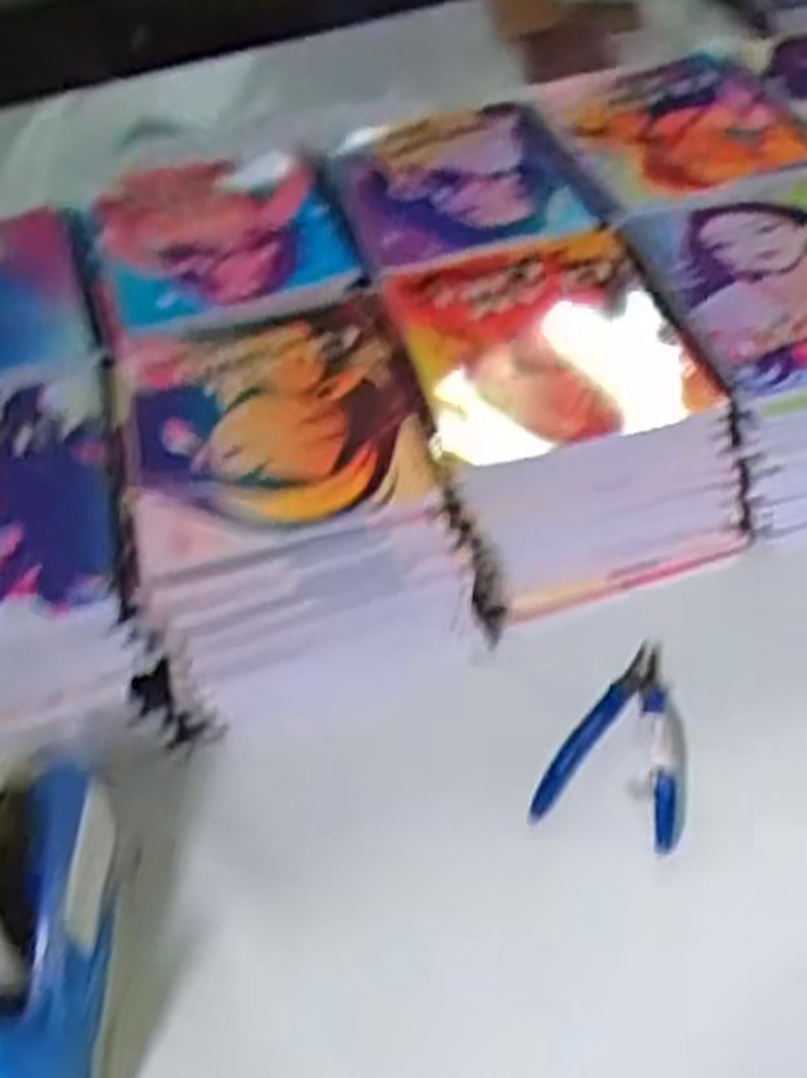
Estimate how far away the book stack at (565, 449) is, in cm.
71.6
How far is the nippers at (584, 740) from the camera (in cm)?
60.6
